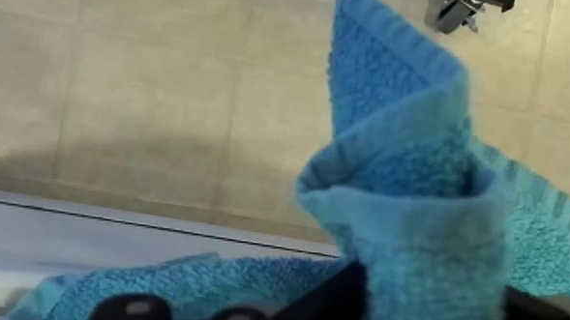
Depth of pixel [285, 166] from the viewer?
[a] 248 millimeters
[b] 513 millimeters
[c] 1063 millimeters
[c]

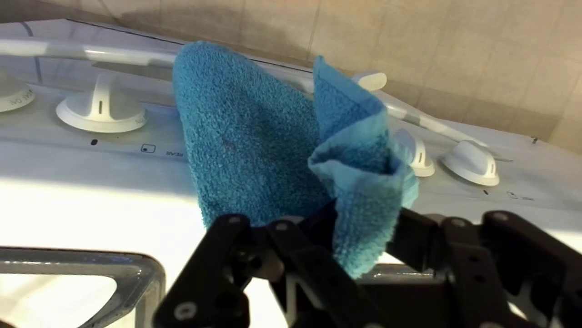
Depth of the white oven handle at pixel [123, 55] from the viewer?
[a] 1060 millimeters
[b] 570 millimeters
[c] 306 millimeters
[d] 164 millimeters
[c]

